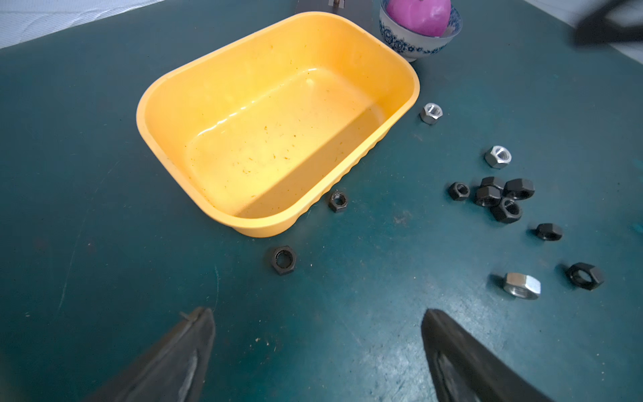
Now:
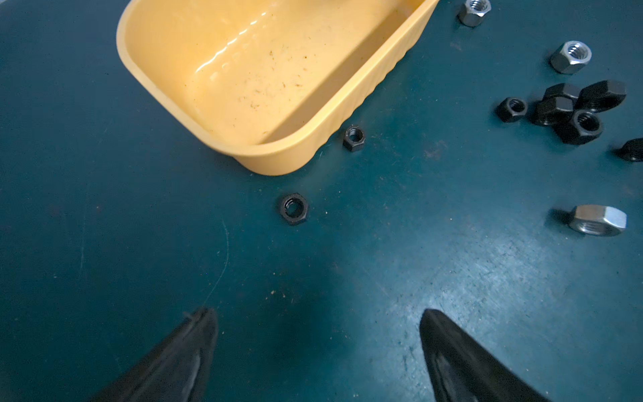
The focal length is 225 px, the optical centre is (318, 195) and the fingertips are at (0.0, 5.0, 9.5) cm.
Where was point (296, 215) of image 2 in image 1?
[285, 265]
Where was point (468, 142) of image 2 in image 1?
[427, 213]
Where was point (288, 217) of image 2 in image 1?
[278, 267]
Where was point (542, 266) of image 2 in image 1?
[485, 323]
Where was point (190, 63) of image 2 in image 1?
[193, 129]
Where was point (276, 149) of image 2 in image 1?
[271, 223]
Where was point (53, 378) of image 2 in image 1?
out of view
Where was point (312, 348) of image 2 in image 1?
[291, 398]
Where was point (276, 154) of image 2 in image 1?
[270, 226]
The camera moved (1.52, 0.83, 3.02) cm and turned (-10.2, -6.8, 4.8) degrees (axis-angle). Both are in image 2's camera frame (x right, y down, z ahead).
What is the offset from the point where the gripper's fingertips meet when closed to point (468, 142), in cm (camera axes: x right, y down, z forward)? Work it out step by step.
In image 1: (427, 213)
Lens distortion: small, but non-square pixels can throw off triangulation
Estimated depth ≈ 19.0 cm
Right of the camera ≈ 12.7 cm
Down from the camera ≈ -4.2 cm
Offset = (right, down, depth) - fingertips = (12.7, -4.2, 19.0) - (0.0, 5.0, 9.5) = (12.7, -9.2, 9.5) cm
Would the fingertips close on that exact spot? no
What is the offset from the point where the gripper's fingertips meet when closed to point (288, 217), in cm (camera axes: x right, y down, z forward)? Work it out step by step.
In image 1: (278, 267)
Lens distortion: small
With the camera's turn undone = (278, 267) rotated by (10.2, 6.8, -4.8) degrees = (310, 226)
Shift in x = 310 - 288 = 22 px
Pixels from centre = 310 - 318 = -8 px
Depth = (focal length × move right - pixels from centre × move ahead) / shift = (225 × 1.52 - (-8) × 3.02) / 22 = (342 - (-24.16)) / 22 = 366.16 / 22 = 16.6 cm
Right of the camera = (x - centre x) × depth / focal length = (288 - 318) × 16.6 / 225 = -2.2 cm
Down from the camera = (y - centre y) × depth / focal length = (217 - 195) × 16.6 / 225 = 1.6 cm
Offset = (right, down, depth) - fingertips = (-2.2, 1.6, 16.6) - (0.0, 5.0, 9.5) = (-2.2, -3.4, 7.1) cm
Would the fingertips close on that exact spot? no
